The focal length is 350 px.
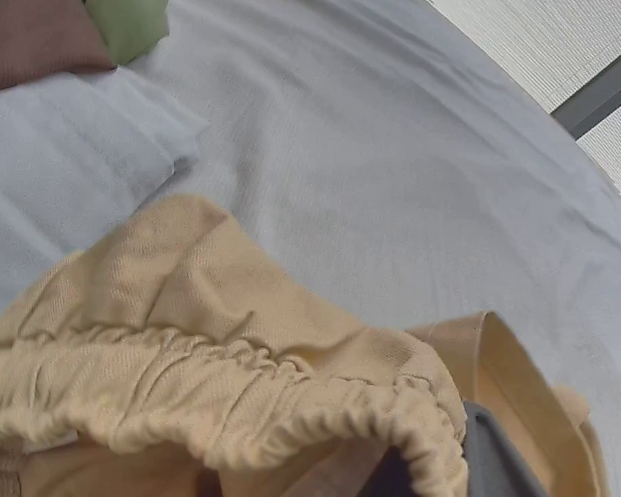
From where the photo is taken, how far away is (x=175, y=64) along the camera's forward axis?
0.243 m

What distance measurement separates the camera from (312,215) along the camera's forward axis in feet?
0.778

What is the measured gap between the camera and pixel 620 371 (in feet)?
1.049

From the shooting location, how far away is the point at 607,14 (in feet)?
2.495

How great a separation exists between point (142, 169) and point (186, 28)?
163 millimetres

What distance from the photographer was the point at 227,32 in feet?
0.937

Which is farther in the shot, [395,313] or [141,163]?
[395,313]

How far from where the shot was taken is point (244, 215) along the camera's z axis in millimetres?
213

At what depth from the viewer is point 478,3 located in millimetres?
897

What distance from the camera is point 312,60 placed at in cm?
32.8

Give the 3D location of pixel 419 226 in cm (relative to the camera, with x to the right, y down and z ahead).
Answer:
(8.9, -1.9, 28.3)

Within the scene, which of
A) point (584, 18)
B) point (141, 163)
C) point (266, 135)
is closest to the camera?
point (141, 163)

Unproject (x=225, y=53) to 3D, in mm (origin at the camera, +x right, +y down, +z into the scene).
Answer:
(-78, -154, 273)

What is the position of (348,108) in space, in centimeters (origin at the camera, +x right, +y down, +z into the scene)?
(3.1, -13.1, 31.8)

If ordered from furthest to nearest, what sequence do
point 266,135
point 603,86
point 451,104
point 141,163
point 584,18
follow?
point 603,86 > point 584,18 > point 451,104 > point 266,135 > point 141,163

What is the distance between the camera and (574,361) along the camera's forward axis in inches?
11.27

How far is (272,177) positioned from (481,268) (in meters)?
0.200

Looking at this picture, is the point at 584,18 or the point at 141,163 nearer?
the point at 141,163

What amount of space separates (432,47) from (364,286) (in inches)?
21.84

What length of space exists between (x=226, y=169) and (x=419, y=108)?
0.275 meters

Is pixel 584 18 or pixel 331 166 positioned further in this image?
pixel 584 18

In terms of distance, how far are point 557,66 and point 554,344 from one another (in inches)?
48.22

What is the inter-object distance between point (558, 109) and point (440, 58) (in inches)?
37.08
